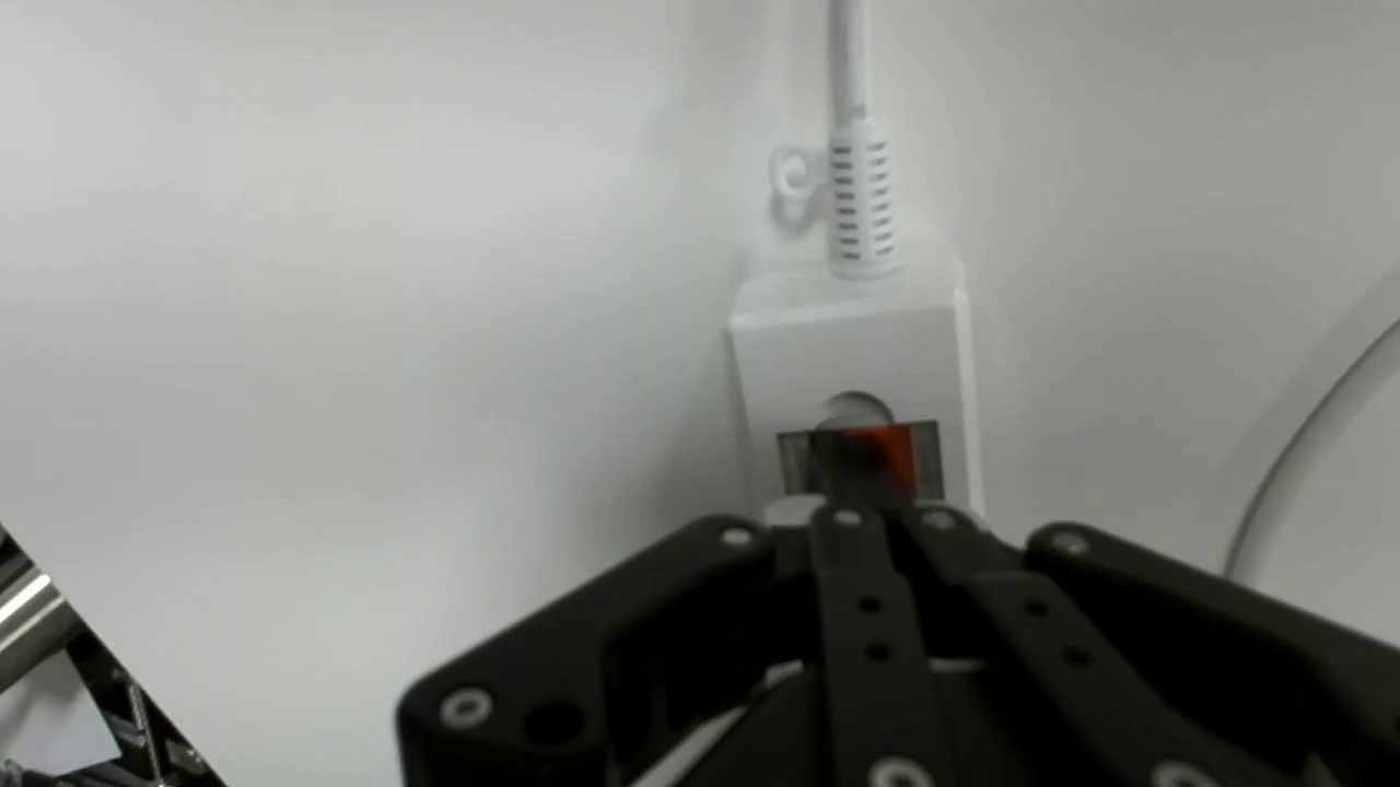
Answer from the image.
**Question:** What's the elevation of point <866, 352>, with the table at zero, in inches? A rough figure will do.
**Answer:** It's 1 inch up.

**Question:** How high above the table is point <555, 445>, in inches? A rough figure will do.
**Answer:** It's 0 inches up.

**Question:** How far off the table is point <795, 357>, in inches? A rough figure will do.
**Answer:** Its height is 1 inch.

